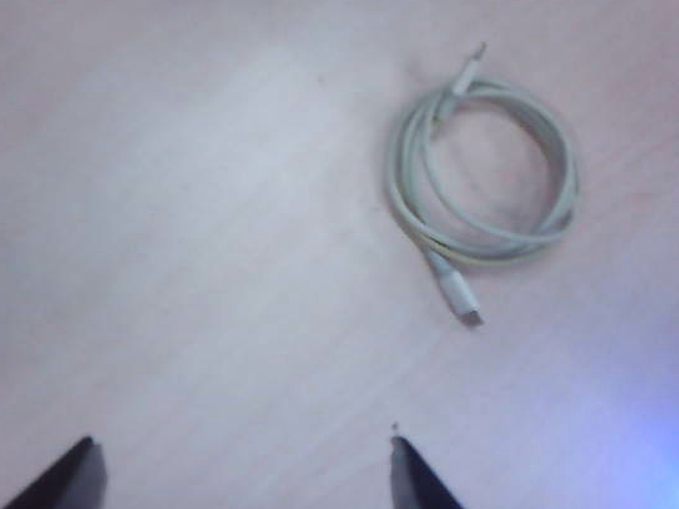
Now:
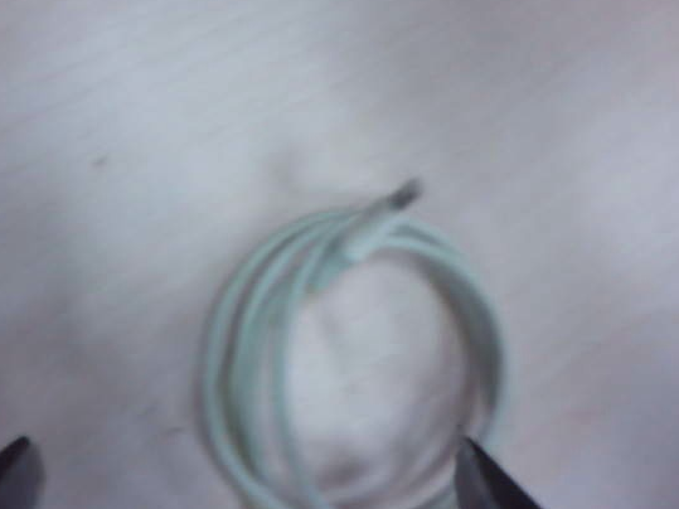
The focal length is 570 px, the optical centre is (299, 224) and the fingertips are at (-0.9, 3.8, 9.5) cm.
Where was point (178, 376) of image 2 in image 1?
[373, 182]
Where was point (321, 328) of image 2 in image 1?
[450, 151]
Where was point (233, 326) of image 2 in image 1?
[399, 149]
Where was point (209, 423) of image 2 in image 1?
[394, 201]
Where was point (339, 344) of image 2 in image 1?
[463, 160]
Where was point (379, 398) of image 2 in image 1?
[495, 190]
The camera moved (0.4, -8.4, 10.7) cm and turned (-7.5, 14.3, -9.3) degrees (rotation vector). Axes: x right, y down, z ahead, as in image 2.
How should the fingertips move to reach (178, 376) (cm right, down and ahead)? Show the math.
In image 1: (373, 182)
Lens distortion: small
Corrected for the turn = (373, 182) rotated by (7.5, -14.3, 9.3) degrees = (243, 107)
Disparity in y = 107 - 376 = -269 px
Pixels from centre = 107 - 224 = -117 px
Depth = (focal length * move down - pixels from centre * move ahead) / disparity = (570 * (-8.4) - (-117) * 10.7) / (-269) = (-4788 - (-1251.9)) / (-269) = -3536.1 / (-269) = 13.1 cm
Right of the camera = (x - centre x) * depth / focal length = (178 - 299) * 13.1 / 570 = -2.8 cm
Down from the camera = (y - centre y) * depth / focal length = (376 - 224) * 13.1 / 570 = 3.5 cm
From the fingertips = (right, down, depth) - fingertips = (-2.8, 3.5, 13.1) - (-0.9, 3.8, 9.5) = (-1.9, -0.3, 3.6) cm
Between the fingers? no
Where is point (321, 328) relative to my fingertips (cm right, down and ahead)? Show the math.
In image 1: (450, 151)
Lens distortion: small
Corrected for the turn = (450, 151) rotated by (7.5, -14.3, 9.3) degrees = (322, 91)
Disparity in y = 91 - 328 = -237 px
Pixels from centre = 91 - 224 = -133 px
Depth = (focal length * move down - pixels from centre * move ahead) / disparity = (570 * (-8.4) - (-133) * 10.7) / (-237) = (-4788 - (-1423.1)) / (-237) = -3364.9 / (-237) = 14.2 cm
Right of the camera = (x - centre x) * depth / focal length = (321 - 299) * 14.2 / 570 = 0.5 cm
Down from the camera = (y - centre y) * depth / focal length = (328 - 224) * 14.2 / 570 = 2.6 cm
From the fingertips = (right, down, depth) - fingertips = (0.5, 2.6, 14.2) - (-0.9, 3.8, 9.5) = (1.4, -1.2, 4.7) cm
Between the fingers? no
